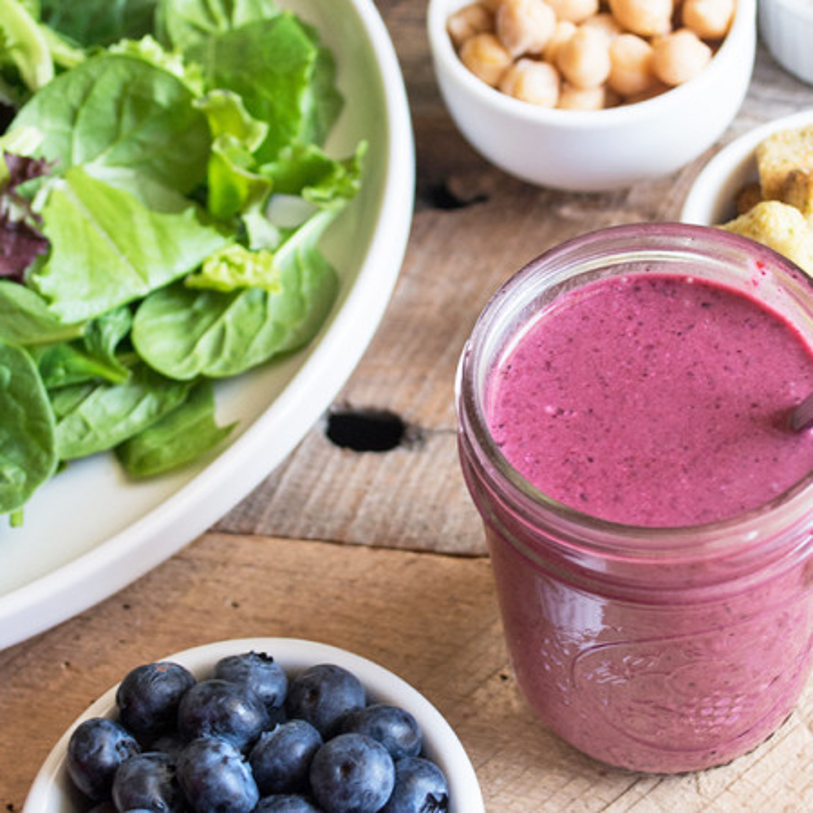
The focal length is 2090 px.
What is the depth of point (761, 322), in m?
0.355
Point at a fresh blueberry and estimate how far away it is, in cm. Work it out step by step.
Position in the image: (221, 712)
Edge pixels: (177, 709), (266, 718)
Size in the image = sqrt((266 - 177)^2 + (718 - 709)^2) = 89 px
Actual size: about 1.5 cm
Depth = focal length * actual size / size in the image = 2090 * 1.5 / 89 = 35.2 cm
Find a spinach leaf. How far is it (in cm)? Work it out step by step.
Position in the image: (239, 315)
Edge pixels: (143, 358), (335, 273)
Size in the image = sqrt((335 - 143)^2 + (358 - 273)^2) = 210 px
Actual size: about 4.4 cm
Depth = focal length * actual size / size in the image = 2090 * 4.4 / 210 = 43.8 cm
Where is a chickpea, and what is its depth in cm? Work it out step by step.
Position in the image: (532, 82)
Edge pixels: (503, 74), (557, 89)
Size in the image = sqrt((557 - 503)^2 + (89 - 74)^2) = 56 px
Actual size: about 1.2 cm
Depth = focal length * actual size / size in the image = 2090 * 1.2 / 56 = 44.8 cm
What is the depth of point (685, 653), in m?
0.348
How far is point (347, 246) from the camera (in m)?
0.453
